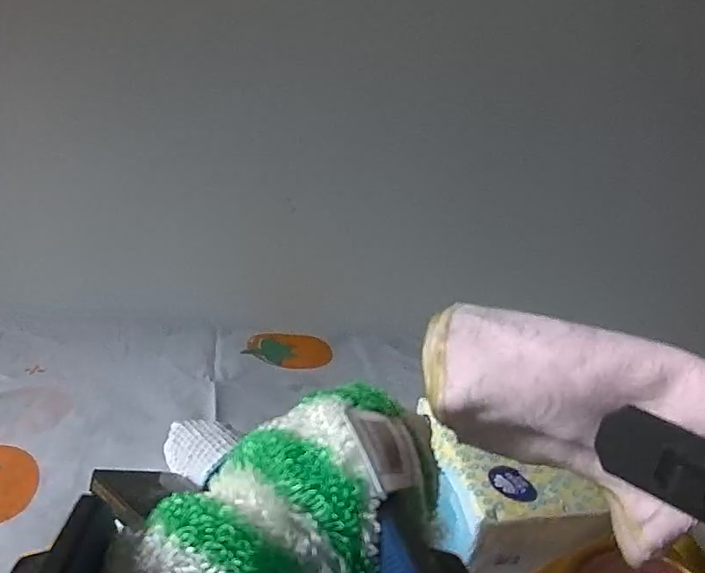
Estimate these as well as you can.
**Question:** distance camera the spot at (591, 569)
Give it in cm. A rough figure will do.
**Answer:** 19 cm.

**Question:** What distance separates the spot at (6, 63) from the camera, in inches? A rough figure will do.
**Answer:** 18 in.

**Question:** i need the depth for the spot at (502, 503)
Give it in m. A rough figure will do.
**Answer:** 0.24 m.

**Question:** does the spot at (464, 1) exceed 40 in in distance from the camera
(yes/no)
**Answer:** No.

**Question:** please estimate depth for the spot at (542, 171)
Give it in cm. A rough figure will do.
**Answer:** 60 cm.

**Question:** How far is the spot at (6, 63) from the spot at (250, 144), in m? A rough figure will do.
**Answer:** 0.29 m.

